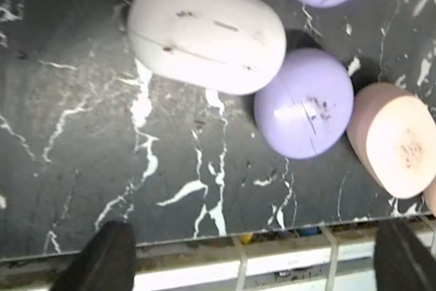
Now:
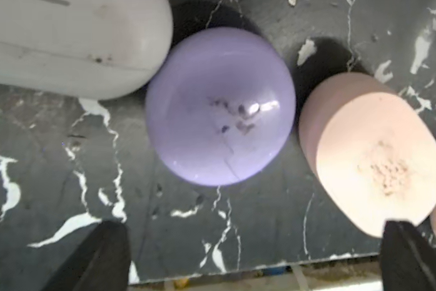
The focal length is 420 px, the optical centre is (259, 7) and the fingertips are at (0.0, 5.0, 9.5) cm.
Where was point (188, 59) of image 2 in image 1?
[293, 69]
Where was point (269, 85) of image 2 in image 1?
[341, 89]
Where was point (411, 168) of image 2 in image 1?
[424, 149]
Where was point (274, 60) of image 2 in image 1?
[343, 72]
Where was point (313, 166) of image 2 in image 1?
[359, 147]
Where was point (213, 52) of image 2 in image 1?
[309, 65]
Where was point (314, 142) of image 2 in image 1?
[365, 129]
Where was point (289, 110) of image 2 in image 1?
[350, 107]
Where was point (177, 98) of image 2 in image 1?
[286, 96]
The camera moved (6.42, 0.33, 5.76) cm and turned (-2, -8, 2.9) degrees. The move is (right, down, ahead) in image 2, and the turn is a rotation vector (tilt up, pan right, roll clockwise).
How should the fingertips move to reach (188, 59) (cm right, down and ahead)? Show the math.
Match in image 1: (293, 69)
Lens distortion: small
With the camera's turn undone = (293, 69) rotated by (2, 8, -2.9) degrees = (356, 52)
Parallax in x = 356 - 188 = 168 px
Pixels from centre = 356 - 259 = 97 px
Depth = (focal length * move right - pixels from centre * move ahead) / parallax = (420 * 6.42 - 97 * 5.76) / 168 = (2696.4 - 558.72) / 168 = 2137.68 / 168 = 12.7 cm
Right of the camera = (x - centre x) * depth / focal length = (188 - 259) * 12.7 / 420 = -2.1 cm
Down from the camera = (y - centre y) * depth / focal length = (59 - 7) * 12.7 / 420 = 1.6 cm
From the fingertips = (right, down, depth) - fingertips = (-2.1, 1.6, 12.7) - (0.0, 5.0, 9.5) = (-2.1, -3.4, 3.2) cm
Would the fingertips close on that exact spot? no
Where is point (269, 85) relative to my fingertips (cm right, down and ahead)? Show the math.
Match in image 1: (341, 89)
Lens distortion: small
With the camera's turn undone = (341, 89) rotated by (2, 8, -2.9) degrees = (407, 71)
Parallax in x = 407 - 269 = 138 px
Pixels from centre = 407 - 259 = 148 px
Depth = (focal length * move right - pixels from centre * move ahead) / parallax = (420 * 6.42 - 148 * 5.76) / 138 = (2696.4 - 852.48) / 138 = 1843.92 / 138 = 13.4 cm
Right of the camera: about 0.3 cm
Down from the camera: about 2.3 cm
From the fingertips = (right, down, depth) - fingertips = (0.3, 2.3, 13.4) - (0.0, 5.0, 9.5) = (0.3, -2.7, 3.9) cm
Would the fingertips close on that exact spot? no
